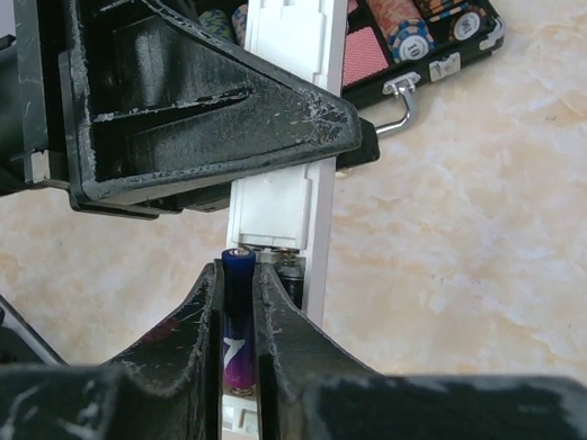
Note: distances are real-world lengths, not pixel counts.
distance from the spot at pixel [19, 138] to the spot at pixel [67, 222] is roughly 44.0 centimeters
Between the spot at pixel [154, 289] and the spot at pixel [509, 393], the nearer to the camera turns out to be the spot at pixel [509, 393].
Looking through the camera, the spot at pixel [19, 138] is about 16.9 centimeters away.
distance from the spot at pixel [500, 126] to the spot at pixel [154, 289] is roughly 36.8 centimeters
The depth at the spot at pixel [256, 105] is 14.5 centimeters.
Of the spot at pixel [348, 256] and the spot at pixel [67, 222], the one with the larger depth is the spot at pixel [67, 222].
